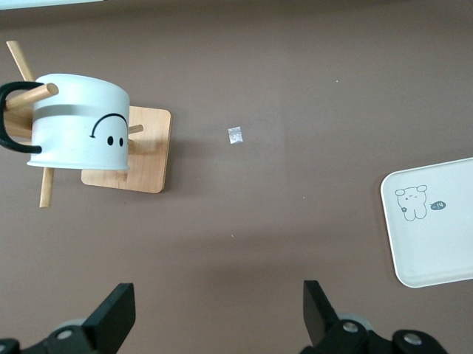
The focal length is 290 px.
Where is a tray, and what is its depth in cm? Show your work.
Location: (427, 199)
Edge pixels: (425, 167), (444, 282)
Span in the image = sqrt((444 - 425)**2 + (282 - 167)**2) = 117 px
True span ~ 21.8 cm
Depth = focal length * true span / span in the image = 290 * 21.8 / 117 = 54.0 cm
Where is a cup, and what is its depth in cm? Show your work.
Location: (79, 129)
Edge pixels: (64, 74), (64, 167)
Span in the image = 167 - 74 = 93 px
True span ~ 9.1 cm
Depth = focal length * true span / span in the image = 290 * 9.1 / 93 = 28.4 cm
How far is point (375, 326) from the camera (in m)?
0.533
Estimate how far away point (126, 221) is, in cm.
55.3
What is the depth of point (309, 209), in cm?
53.8
